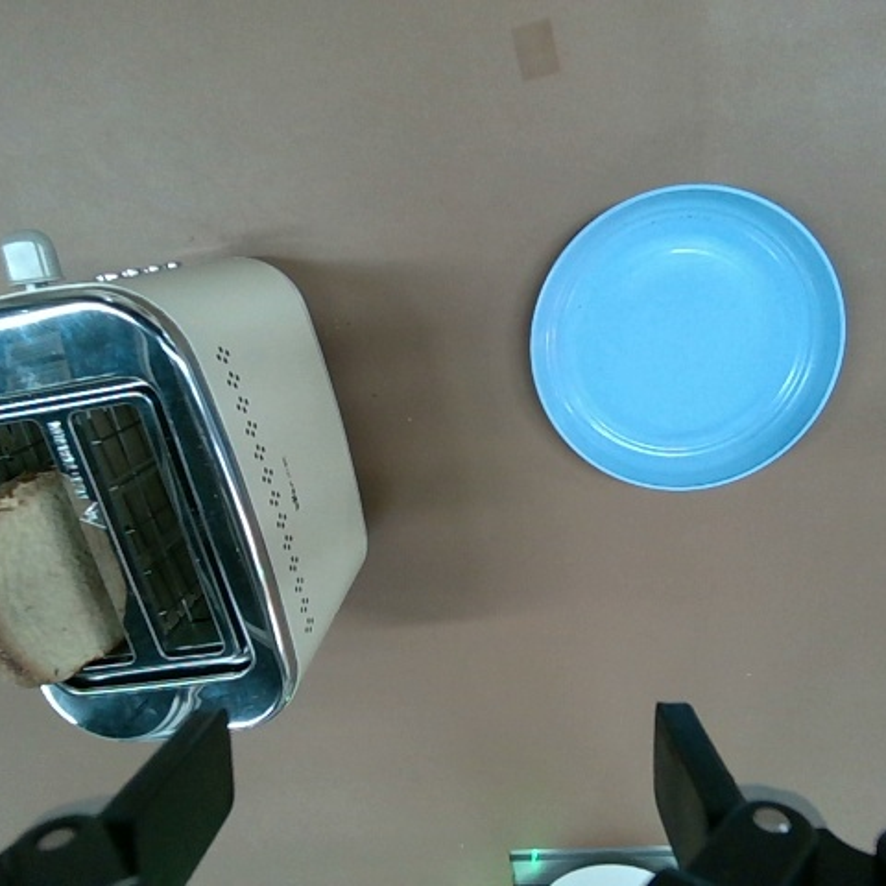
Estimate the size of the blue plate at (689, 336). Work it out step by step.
Actual size ≈ 20.0 cm
Edge pixels: (530, 338), (846, 338)
Size in the image = 846 - 530 = 316 px
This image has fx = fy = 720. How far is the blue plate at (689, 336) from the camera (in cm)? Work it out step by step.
Distance from the camera = focal length * actual size / size in the image = 720 * 20.0 / 316 = 45.6 cm
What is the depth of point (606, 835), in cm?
63.7
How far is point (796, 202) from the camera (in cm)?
44.8
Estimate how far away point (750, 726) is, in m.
0.58
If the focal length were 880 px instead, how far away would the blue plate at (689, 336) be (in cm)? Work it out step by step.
Distance from the camera = focal length * actual size / size in the image = 880 * 20.0 / 316 = 55.7 cm
